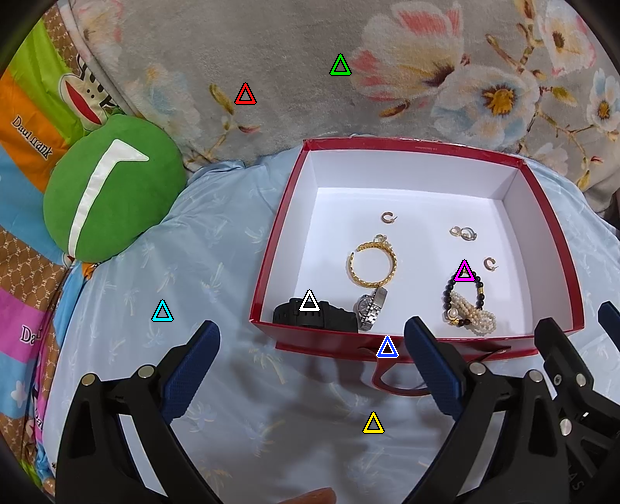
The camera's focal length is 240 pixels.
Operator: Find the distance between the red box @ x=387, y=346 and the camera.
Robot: It's roughly 16.4 cm from the lens.
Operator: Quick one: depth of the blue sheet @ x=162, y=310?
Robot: Roughly 28.7 cm.
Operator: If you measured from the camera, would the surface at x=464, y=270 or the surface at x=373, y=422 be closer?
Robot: The surface at x=373, y=422 is the nearer one.
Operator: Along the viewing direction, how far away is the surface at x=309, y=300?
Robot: That's 26.8 cm.
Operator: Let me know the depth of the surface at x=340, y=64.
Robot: Roughly 26.5 cm from the viewpoint.
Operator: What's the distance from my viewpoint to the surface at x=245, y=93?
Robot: Depth: 32.0 cm.
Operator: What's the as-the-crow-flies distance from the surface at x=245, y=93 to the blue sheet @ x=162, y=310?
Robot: ~36.1 cm
